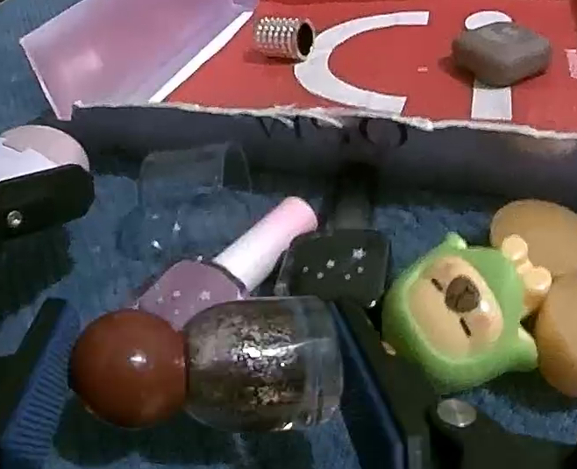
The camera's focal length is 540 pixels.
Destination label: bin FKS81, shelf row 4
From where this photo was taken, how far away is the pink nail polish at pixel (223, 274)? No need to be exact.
approx. 0.17 m
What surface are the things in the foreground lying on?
They are lying on dark blue fabric.
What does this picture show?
A gripper is around a clear container with a round brown cap and glittery contents, among small bottles, a green toy figure and other little items on blue fabric, with a red and white panel behind.
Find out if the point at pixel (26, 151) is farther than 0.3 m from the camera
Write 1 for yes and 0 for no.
0
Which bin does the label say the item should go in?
Bin FKS81
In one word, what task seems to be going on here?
Grasping
